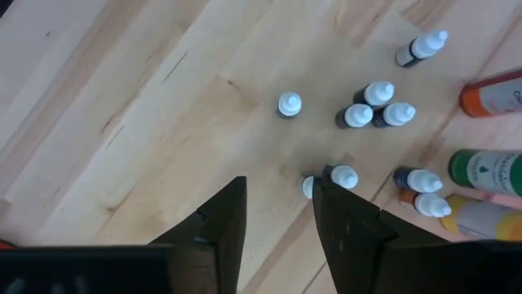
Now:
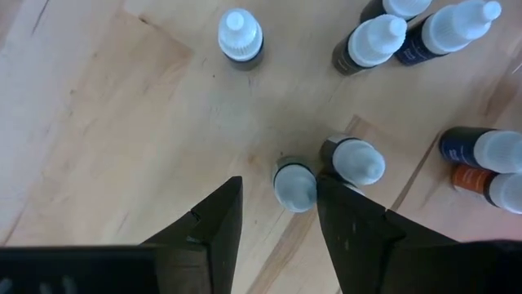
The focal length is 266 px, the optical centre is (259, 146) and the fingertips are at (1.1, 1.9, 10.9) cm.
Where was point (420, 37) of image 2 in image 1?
[382, 116]
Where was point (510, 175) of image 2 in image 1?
[424, 194]
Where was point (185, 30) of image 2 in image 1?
[253, 91]
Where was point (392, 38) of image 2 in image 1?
[365, 117]
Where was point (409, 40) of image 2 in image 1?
[377, 116]
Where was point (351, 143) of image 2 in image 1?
[341, 167]
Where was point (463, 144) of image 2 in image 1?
[403, 175]
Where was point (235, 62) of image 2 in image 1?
[283, 115]
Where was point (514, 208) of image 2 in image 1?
[427, 213]
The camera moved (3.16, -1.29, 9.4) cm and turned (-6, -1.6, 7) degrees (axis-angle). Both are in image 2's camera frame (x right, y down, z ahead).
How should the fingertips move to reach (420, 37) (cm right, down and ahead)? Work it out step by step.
In image 1: (382, 116)
Lens distortion: small
Corrected for the turn = (382, 116) rotated by (6, 1.6, -7) degrees = (387, 71)
Shift in y = 71 - 37 = 34 px
Pixels from centre = 71 - 146 = -75 px
Depth = (focal length × move down - pixels from centre × move ahead) / shift = (266 × (-1.29) - (-75) × 9.4) / 34 = (-343.14 - (-705)) / 34 = 361.86 / 34 = 10.6 cm
Right of the camera = (x - centre x) × depth / focal length = (420 - 259) × 10.6 / 266 = 6.4 cm
Down from the camera = (y - centre y) × depth / focal length = (37 - 146) × 10.6 / 266 = -4.3 cm
From the fingertips = (right, down, depth) - fingertips = (6.4, -4.3, 10.6) - (1.1, 1.9, 10.9) = (5.3, -6.2, -0.3) cm
If I closed now, would that point be between the fingertips? no
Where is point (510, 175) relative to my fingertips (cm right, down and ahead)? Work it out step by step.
In image 1: (424, 194)
Lens distortion: small
Corrected for the turn = (424, 194) rotated by (6, 1.6, -7) degrees = (436, 145)
Shift in x = 436 - 510 = -74 px
Pixels from centre = 436 - 259 = 177 px
Depth = (focal length × move right - pixels from centre × move ahead) / shift = (266 × 3.16 - 177 × 9.4) / (-74) = (840.56 - 1663.8) / (-74) = -823.24 / (-74) = 11.1 cm
Right of the camera = (x - centre x) × depth / focal length = (510 - 259) × 11.1 / 266 = 10.5 cm
Down from the camera = (y - centre y) × depth / focal length = (175 - 146) × 11.1 / 266 = 1.2 cm
From the fingertips = (right, down, depth) - fingertips = (10.5, 1.2, 11.1) - (1.1, 1.9, 10.9) = (9.4, -0.7, 0.2) cm
If I closed now, would that point be between the fingertips? no
